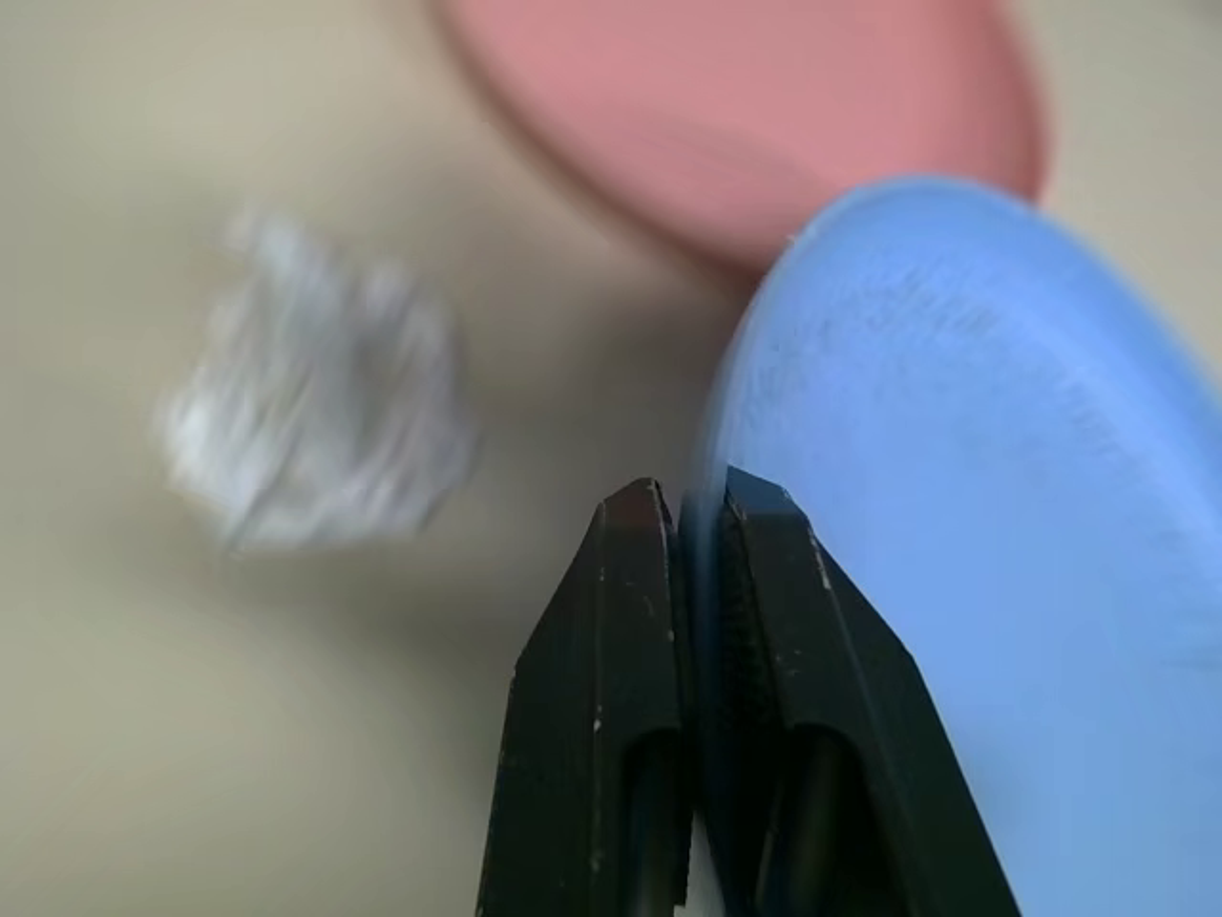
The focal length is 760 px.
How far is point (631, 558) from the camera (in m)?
0.074
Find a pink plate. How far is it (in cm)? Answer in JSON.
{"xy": [711, 157], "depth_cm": 19.8}
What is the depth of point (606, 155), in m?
0.183
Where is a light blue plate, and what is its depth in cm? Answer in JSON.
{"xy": [986, 425], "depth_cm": 16.1}
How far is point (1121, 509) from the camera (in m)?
0.177
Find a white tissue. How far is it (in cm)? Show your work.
Location: (319, 428)
Edge pixels: (204, 362), (471, 463)
Size in pixels = sqrt((471 - 204)**2 + (463 - 362)**2) = 285 px
Real size ~ 5.2 cm
Distance = focal length * real size / size in pixels = 760 * 5.2 / 285 = 13.9 cm
